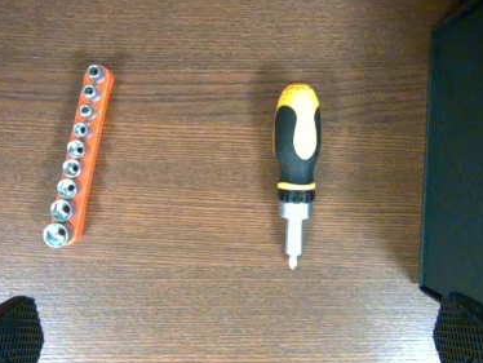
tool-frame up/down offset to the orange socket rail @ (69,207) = down 69mm
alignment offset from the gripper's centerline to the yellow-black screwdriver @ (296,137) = right 34mm, down 24mm
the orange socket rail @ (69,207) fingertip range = 206mm
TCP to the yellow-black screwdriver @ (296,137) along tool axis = 170mm
